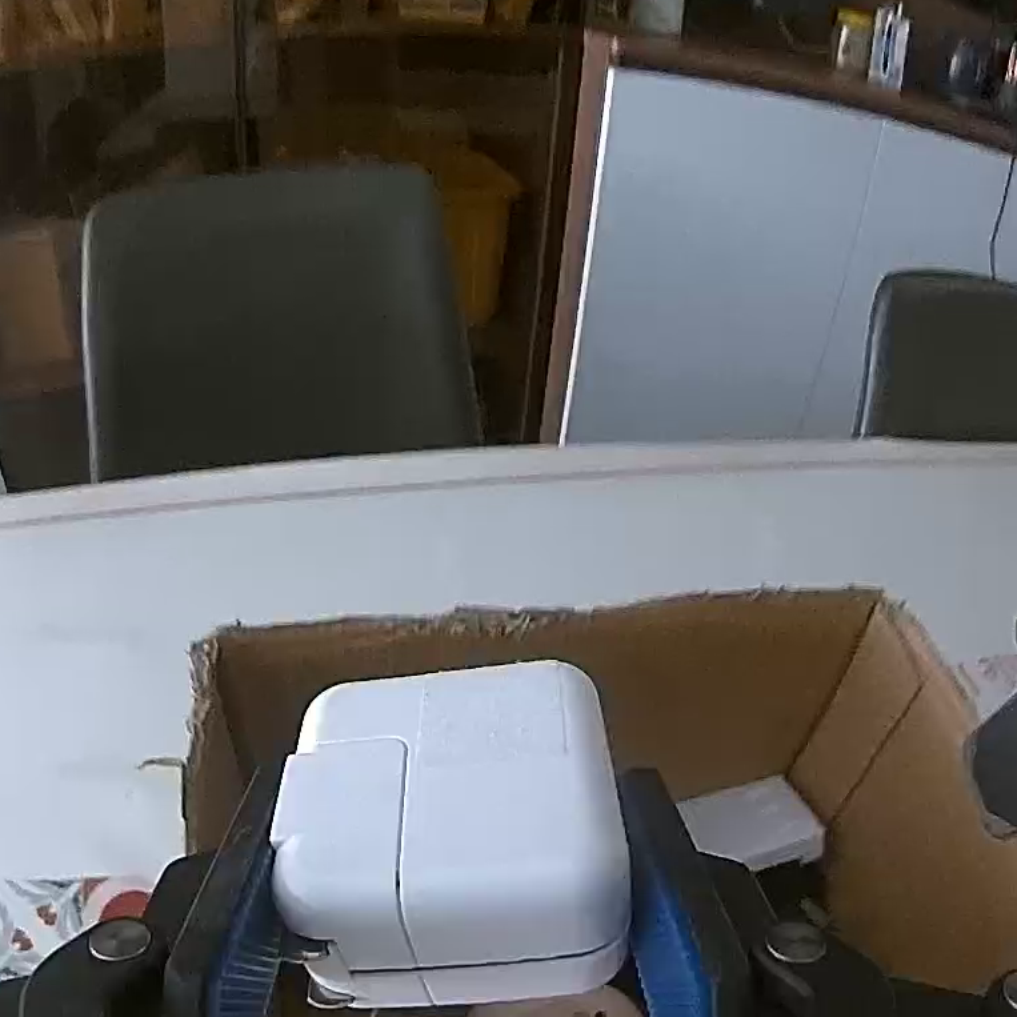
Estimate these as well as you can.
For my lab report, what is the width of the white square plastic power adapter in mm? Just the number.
41

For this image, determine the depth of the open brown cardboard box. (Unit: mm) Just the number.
238

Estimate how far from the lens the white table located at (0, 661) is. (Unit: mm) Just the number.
408

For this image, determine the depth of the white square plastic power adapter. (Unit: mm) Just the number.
88

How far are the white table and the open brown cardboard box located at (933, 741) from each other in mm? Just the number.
449

